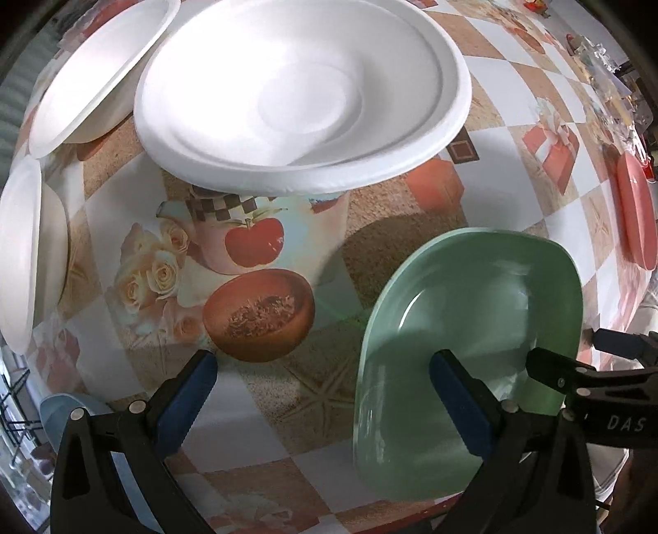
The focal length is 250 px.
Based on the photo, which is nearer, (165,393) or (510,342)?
(165,393)

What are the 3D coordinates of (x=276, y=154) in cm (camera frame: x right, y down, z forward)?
(-2.0, -5.3, 9.7)

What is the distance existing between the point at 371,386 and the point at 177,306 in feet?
0.316

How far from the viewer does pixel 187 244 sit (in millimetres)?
105

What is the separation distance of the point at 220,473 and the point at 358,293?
0.440 feet

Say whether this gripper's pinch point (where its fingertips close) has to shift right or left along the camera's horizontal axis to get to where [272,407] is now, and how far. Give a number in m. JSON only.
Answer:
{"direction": "left", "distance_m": 0.024}

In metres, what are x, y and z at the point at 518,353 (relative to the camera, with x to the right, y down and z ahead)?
(0.107, 0.041, 0.104)

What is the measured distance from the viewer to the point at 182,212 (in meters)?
0.104

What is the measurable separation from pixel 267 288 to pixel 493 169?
0.135 m

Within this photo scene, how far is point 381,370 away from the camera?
103 mm

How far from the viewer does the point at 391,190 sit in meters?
0.107

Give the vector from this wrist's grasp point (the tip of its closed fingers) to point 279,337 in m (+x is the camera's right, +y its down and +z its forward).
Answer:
(-0.019, -0.009, -0.023)

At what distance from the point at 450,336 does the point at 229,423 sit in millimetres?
117

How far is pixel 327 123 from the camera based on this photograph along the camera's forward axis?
9.9 centimetres

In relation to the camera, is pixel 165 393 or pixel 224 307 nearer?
pixel 165 393

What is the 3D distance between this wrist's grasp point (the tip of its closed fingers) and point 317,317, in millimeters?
29

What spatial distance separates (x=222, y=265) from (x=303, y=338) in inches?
1.90

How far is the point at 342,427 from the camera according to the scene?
111mm

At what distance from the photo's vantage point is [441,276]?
0.103 metres

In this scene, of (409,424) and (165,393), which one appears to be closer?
(165,393)

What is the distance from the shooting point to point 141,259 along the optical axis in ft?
0.341

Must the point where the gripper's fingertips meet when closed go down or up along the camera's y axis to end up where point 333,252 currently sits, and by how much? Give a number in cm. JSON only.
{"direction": "up", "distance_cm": 4.6}

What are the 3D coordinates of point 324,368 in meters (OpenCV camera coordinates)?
(0.001, 0.040, 0.109)

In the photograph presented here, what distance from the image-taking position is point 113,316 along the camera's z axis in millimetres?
103

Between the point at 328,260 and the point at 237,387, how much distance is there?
0.242 feet
